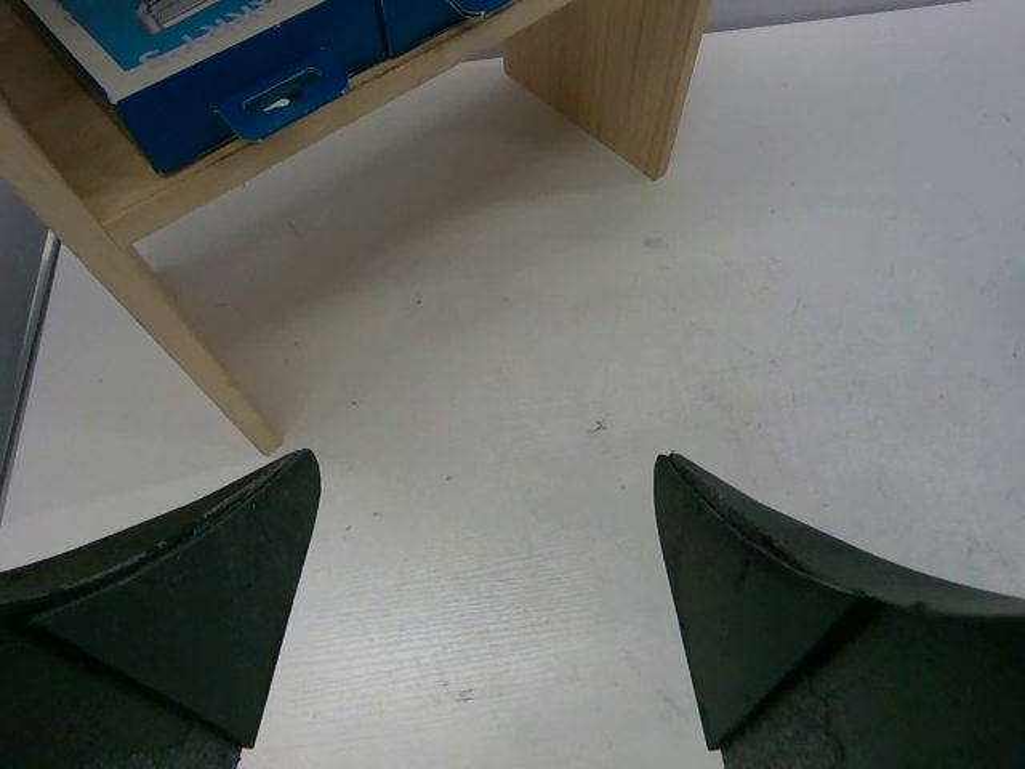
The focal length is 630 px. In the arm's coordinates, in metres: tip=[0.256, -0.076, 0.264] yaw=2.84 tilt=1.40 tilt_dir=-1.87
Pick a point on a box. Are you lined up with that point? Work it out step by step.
Box: pixel (194, 76)
Going straight down, the gripper lands at: (508, 633)
Gap right in the picture ~ -0.113 m
Gap up in the picture ~ 0.155 m
Picture right, in the arm's axes = (cos(yaw), sin(yaw)) = (cos(2.84), sin(2.84)) = (-0.955, 0.297)
Picture up, in the arm's axes = (-sin(yaw), cos(yaw)) = (-0.297, -0.955)
Move = gap right * picture right + gap up * picture up = -0.113 * (-0.955, 0.297) + 0.155 * (-0.297, -0.955) = (0.062, -0.182) m
Goal = tip + move = (0.256, -0.076) + (0.062, -0.182) = (0.318, -0.258) m
Length of the move = sqrt(0.062**2 + (-0.182)**2) = 0.192 m
Lined up (within 0.02 m)? 0.192 >= 0.02, so no
